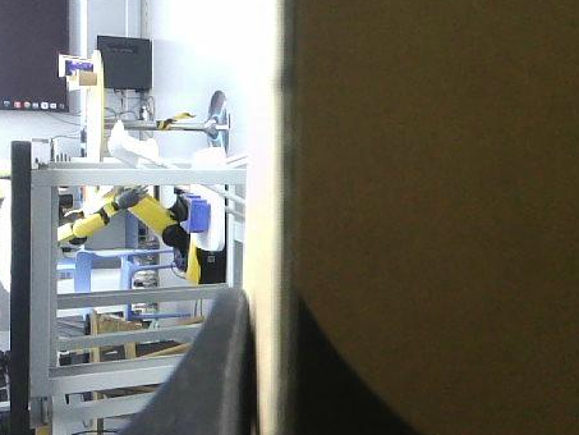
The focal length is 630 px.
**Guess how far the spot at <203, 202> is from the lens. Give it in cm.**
261.2 cm

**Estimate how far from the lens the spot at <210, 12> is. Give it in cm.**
429.1 cm

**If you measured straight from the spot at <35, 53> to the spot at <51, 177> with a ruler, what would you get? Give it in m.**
4.845 m

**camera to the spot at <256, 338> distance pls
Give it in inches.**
3.9 in

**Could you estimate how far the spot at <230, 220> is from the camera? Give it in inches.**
106.3 in

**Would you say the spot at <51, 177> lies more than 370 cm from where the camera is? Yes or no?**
no

